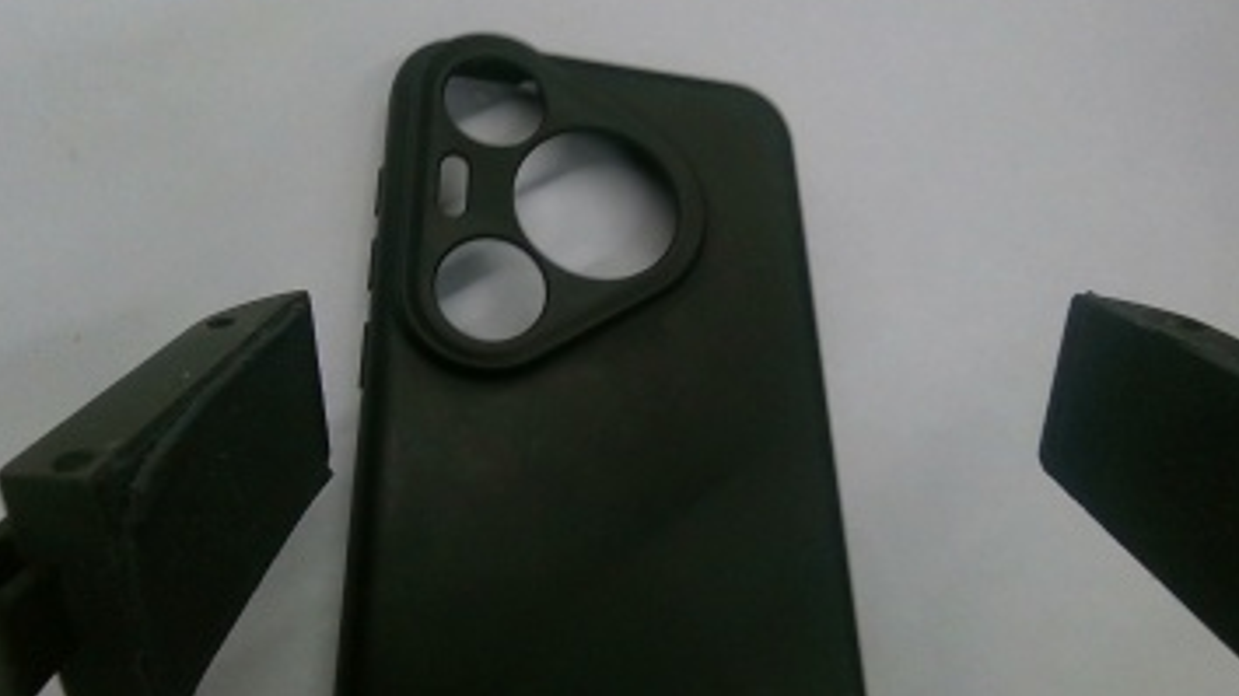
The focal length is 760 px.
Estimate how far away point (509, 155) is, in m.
0.130
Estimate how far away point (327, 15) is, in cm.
14.5
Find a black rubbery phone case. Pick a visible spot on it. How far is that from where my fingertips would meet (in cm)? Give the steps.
Where the fingertips would meet: pixel (670, 325), depth ≈ 11.2 cm
Black rubbery phone case: pixel (600, 582), depth ≈ 11.2 cm
Forward = object depth - fingertip depth = 11.2 - 11.2 = 0.0 cm
Right of the fingertips ≈ -1.0 cm
Down from the fingertips ≈ 3.8 cm
Distance = sqrt(forward^2 + right^2 + down^2) = sqrt(0.0^2 + (-1.0)^2 + 3.8^2) = 3.9 cm
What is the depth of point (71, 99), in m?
0.126
